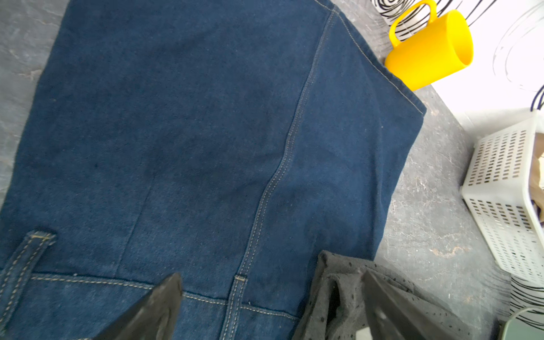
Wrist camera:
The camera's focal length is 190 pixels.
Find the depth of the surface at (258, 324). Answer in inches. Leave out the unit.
7.1
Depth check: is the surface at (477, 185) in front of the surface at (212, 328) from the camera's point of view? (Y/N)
N
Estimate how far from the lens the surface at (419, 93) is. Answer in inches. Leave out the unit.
16.0
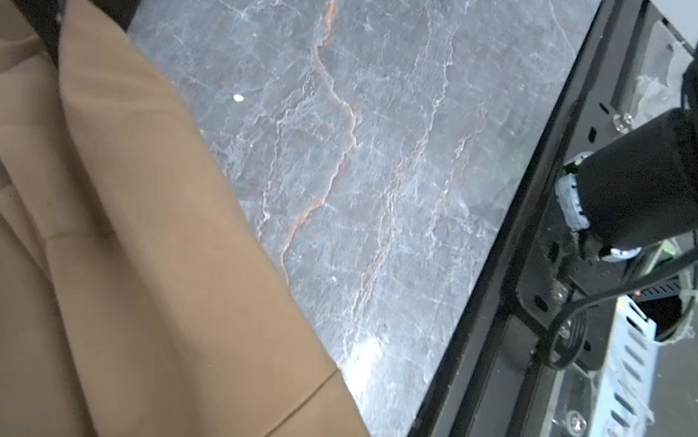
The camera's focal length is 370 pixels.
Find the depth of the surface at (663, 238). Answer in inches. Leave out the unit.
8.6
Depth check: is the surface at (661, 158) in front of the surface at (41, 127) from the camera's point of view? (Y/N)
N
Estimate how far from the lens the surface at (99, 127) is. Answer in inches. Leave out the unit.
4.2
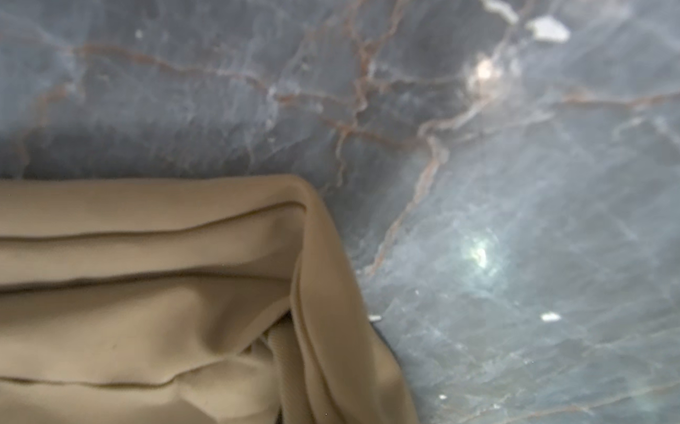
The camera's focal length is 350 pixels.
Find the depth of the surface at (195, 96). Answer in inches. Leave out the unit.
2.4
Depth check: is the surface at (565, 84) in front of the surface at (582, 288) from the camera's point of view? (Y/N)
Y
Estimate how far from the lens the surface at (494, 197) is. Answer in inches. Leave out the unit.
2.9
